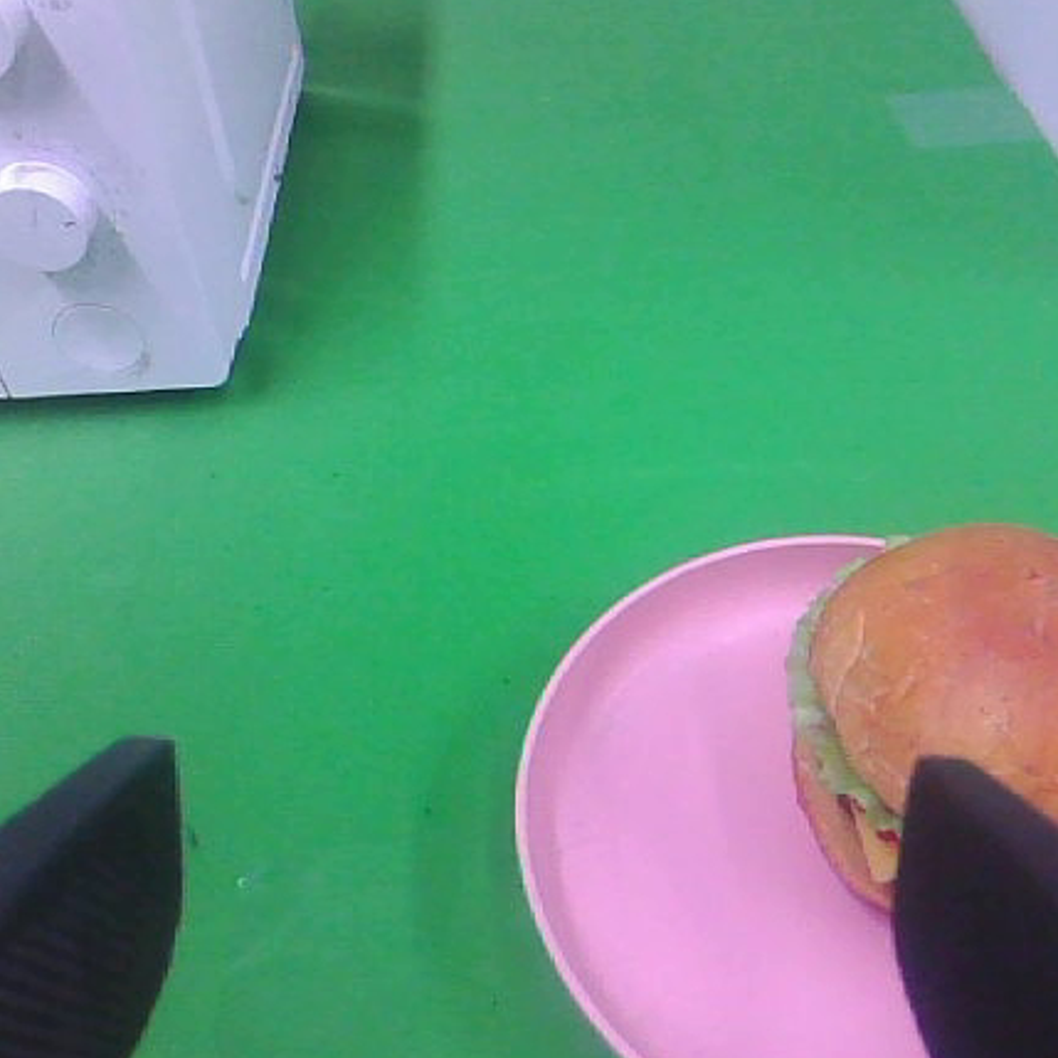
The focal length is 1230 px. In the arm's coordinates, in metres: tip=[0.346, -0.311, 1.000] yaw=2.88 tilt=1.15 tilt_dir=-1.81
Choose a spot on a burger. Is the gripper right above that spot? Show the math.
Burger: at (1007, 709)
Going straight down, the gripper lands: below the picture
Error right in the picture: about 0.111 m
Error up in the picture: about 0.119 m
Picture right, in the arm's axes = (cos(yaw), sin(yaw)) = (cos(2.88), sin(2.88)) = (-0.966, 0.259)
Picture up, in the arm's axes = (-sin(yaw), cos(yaw)) = (-0.259, -0.966)
Move = error right * picture right + error up * picture up = 0.111 * (-0.966, 0.259) + 0.119 * (-0.259, -0.966) = (-0.138, -0.086) m
New position = tip + move = (0.346, -0.311) + (-0.138, -0.086) = (0.208, -0.397) m
Length of the move = sqrt((-0.138)^2 + (-0.086)^2) = 0.163 m
Lined up (within 0.02 m)? 0.163 >= 0.02, so no
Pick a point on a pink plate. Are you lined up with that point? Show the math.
Pink plate: at (674, 881)
Going straight down, the gripper lands: below the picture
Error right in the picture: about 0.033 m
Error up in the picture: about 0.125 m
Picture right, in the arm's axes = (cos(yaw), sin(yaw)) = (cos(2.88), sin(2.88)) = (-0.966, 0.259)
Picture up, in the arm's axes = (-sin(yaw), cos(yaw)) = (-0.259, -0.966)
Move = error right * picture right + error up * picture up = 0.033 * (-0.966, 0.259) + 0.125 * (-0.259, -0.966) = (-0.064, -0.112) m
New position = tip + move = (0.346, -0.311) + (-0.064, -0.112) = (0.282, -0.423) m
Length of the move = sqrt((-0.064)^2 + (-0.112)^2) = 0.129 m
Lined up (within 0.02 m)? 0.129 >= 0.02, so no
